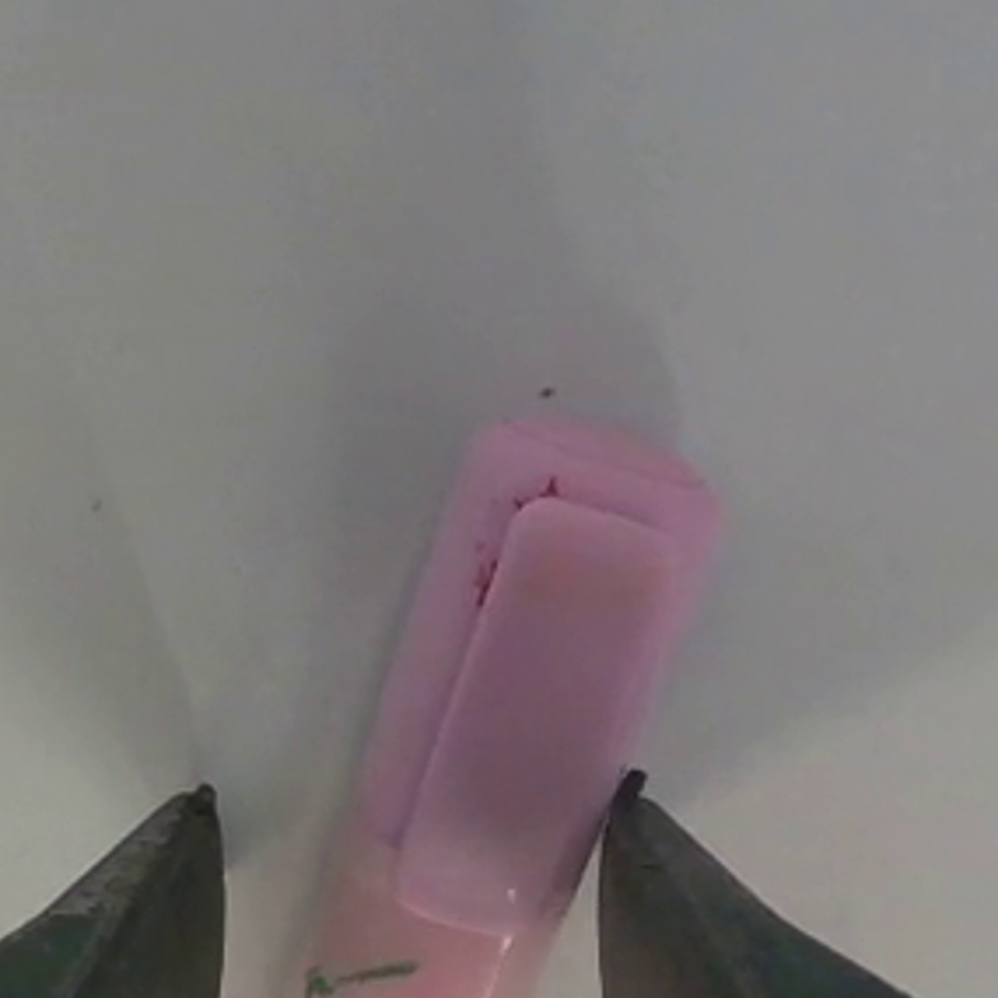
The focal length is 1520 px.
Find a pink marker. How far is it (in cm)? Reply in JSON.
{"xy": [579, 520], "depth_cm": 13.1}
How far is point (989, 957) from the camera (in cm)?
16.2
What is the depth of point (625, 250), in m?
0.134
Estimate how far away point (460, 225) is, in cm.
13.2
